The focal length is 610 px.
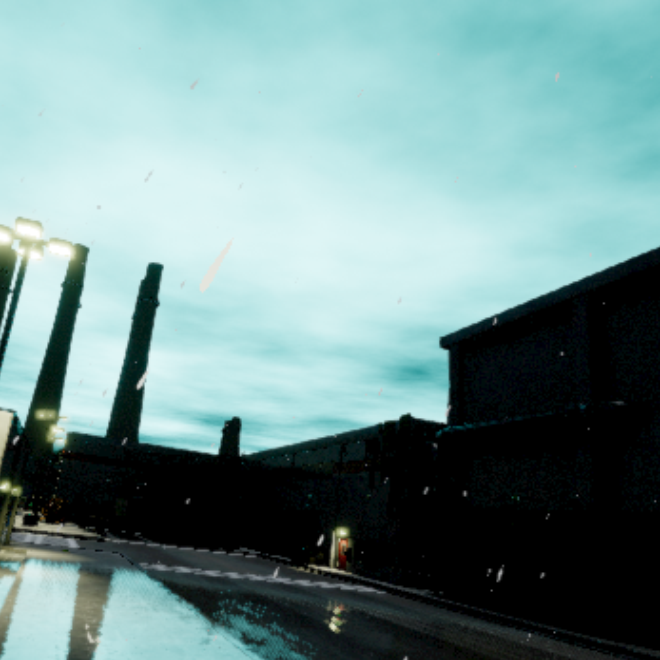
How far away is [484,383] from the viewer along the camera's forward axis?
37.6 meters

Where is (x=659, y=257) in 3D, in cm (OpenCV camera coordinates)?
(1346, -300, 2754)

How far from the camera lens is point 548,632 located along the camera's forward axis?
1019 inches

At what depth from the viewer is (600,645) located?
23.7 metres

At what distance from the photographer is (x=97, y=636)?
11.9 m

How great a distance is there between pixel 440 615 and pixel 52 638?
20.9 m

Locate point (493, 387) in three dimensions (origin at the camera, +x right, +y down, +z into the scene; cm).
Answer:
(911, 333, 3670)

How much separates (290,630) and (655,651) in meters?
14.2

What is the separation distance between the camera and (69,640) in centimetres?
1117

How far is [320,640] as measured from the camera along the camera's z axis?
17011mm

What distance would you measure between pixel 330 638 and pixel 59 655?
9450 millimetres

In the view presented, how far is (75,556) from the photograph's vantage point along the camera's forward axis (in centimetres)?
2864

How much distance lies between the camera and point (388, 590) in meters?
36.8

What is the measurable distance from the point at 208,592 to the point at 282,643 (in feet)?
31.7

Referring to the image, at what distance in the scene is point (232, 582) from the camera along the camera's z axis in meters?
29.3

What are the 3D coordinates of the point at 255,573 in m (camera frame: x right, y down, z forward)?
(-4.81, 15.05, 37.13)
